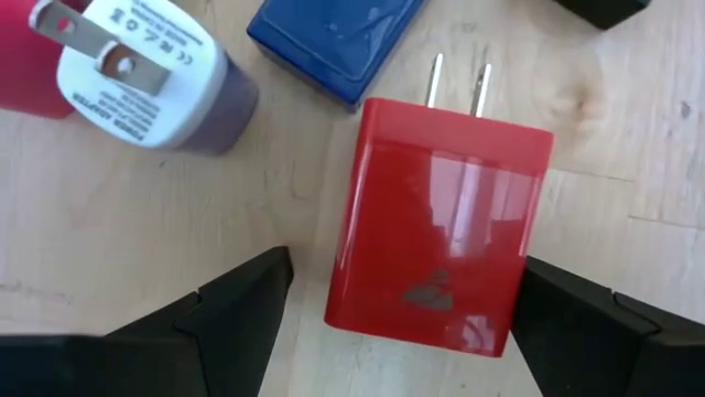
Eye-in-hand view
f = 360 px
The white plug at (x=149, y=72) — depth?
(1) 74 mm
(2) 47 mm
1
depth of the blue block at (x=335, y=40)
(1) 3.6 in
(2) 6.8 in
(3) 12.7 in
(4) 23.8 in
1
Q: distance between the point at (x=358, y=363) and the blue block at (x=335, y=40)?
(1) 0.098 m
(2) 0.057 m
1
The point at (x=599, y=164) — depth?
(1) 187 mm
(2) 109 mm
2
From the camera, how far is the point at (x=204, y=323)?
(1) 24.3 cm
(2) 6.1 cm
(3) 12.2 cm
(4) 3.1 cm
2
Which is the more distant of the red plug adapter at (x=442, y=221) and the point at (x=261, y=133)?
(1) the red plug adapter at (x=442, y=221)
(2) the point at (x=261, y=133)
2
